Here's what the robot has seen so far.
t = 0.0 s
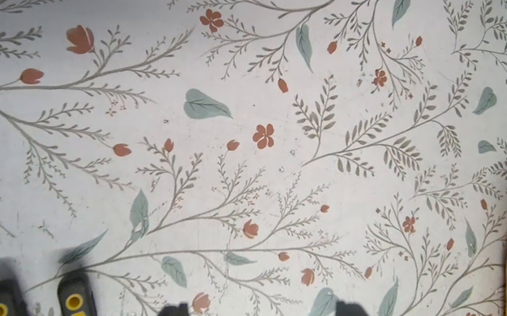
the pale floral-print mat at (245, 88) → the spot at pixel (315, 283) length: 13.9 cm
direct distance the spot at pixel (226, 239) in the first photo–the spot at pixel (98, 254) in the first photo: 7.7 cm
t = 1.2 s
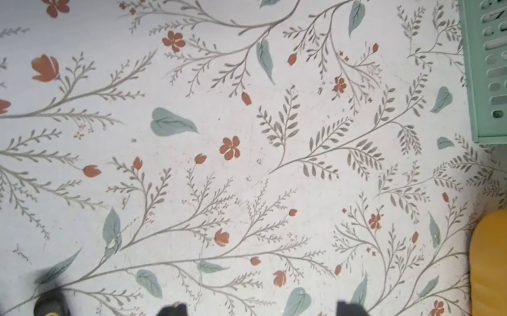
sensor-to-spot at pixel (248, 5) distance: 25.0 cm
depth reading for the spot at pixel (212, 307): 24.5 cm
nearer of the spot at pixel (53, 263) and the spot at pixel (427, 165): the spot at pixel (53, 263)
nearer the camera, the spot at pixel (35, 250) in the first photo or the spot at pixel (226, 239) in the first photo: the spot at pixel (35, 250) in the first photo
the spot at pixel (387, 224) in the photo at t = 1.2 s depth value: 29.9 cm
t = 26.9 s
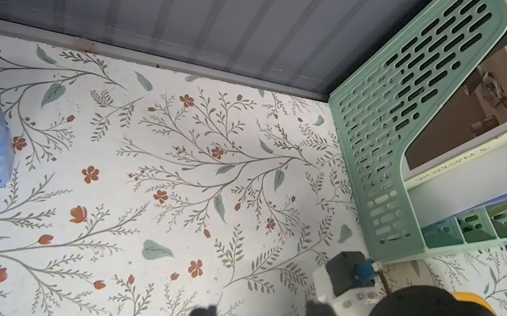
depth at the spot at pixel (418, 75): 41.6 cm
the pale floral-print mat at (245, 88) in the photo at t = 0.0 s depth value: 22.8 cm
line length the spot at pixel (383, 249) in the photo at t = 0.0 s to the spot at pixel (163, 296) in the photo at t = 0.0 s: 16.4 cm
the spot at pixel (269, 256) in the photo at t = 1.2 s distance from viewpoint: 26.0 cm
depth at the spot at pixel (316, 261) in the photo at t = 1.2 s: 27.4 cm
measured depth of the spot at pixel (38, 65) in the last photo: 36.6 cm
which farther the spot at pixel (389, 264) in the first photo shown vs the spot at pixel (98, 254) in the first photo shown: the spot at pixel (389, 264) in the first photo shown
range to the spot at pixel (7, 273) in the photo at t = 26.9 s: 29.3 cm
